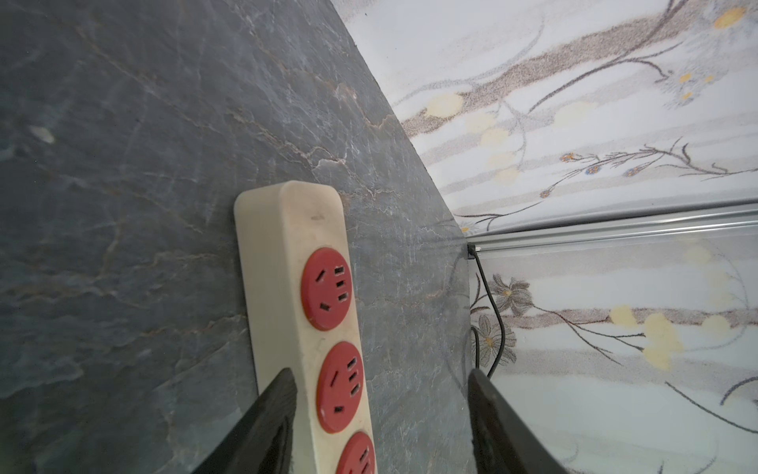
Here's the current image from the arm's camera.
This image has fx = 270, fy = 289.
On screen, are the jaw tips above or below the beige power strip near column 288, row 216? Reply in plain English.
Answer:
The jaw tips appear below the beige power strip near column 288, row 216 in the image.
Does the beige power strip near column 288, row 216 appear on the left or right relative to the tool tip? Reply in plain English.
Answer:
The side of the gripper that the beige power strip near column 288, row 216 is on is the left.
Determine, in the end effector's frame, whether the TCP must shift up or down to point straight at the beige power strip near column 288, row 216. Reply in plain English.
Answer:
For pointing at the beige power strip near column 288, row 216, the required vertical shift in the end effector's frame is up.
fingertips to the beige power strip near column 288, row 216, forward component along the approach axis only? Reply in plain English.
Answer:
Ignoring sideways offset, the beige power strip near column 288, row 216 is ahead of the fingertips along the approach axis by 0.039 metres.
